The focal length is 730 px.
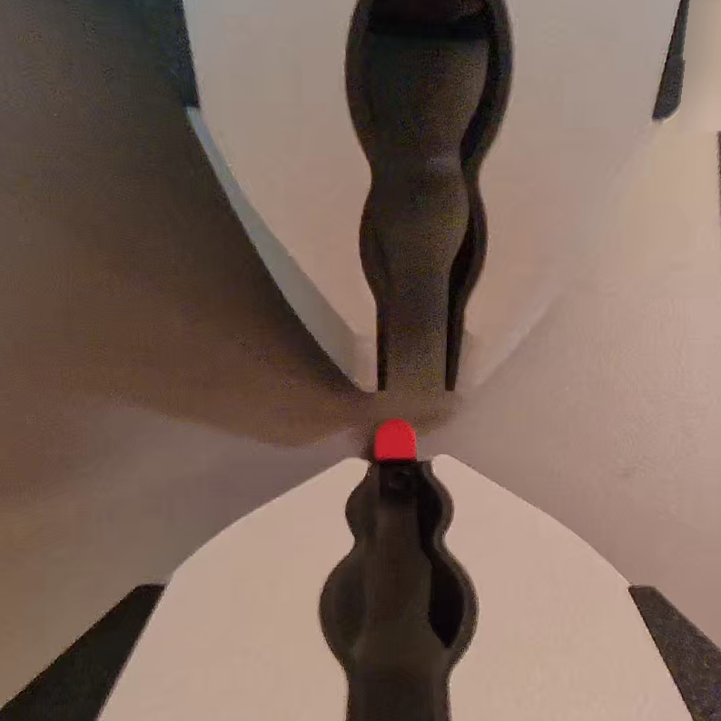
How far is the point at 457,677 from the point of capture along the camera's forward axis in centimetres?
7.5

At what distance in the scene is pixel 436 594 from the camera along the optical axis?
0.333ft

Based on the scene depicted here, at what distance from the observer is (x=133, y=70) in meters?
0.182

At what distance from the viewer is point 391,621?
5.34 inches

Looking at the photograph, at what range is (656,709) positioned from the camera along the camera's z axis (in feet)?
0.229

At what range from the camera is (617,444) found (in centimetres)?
14.4
